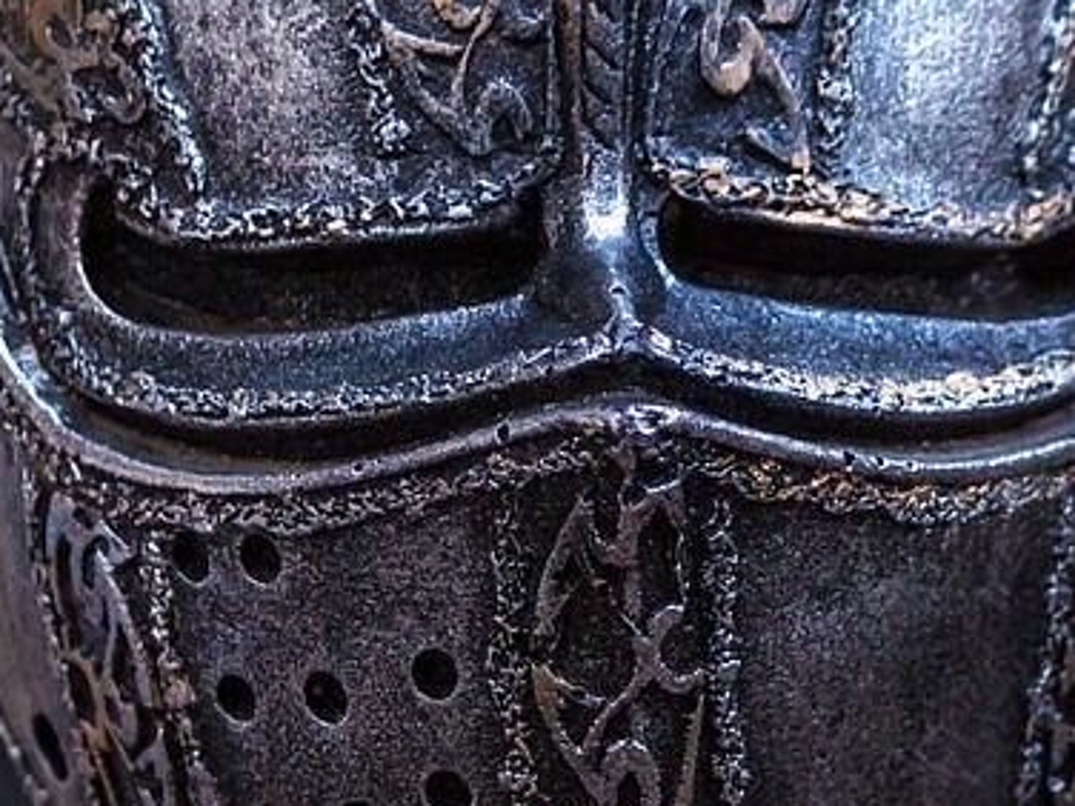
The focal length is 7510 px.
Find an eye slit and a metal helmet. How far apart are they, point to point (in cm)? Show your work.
Eye slit: pixel (304, 272), depth ~ 110.1 cm
Metal helmet: pixel (564, 272), depth ~ 107.9 cm
Difference across the image ~ 3.8 cm
Depth difference = 110.1 - 107.9 = 2.2 cm
Straight-line distance = sqrt(difference across the image**2 + depth difference**2) = sqrt(3.8**2 + 2.2**2) = 4.4 cm
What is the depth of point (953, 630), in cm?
111.3
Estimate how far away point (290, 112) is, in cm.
109.3
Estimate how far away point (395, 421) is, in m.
1.084
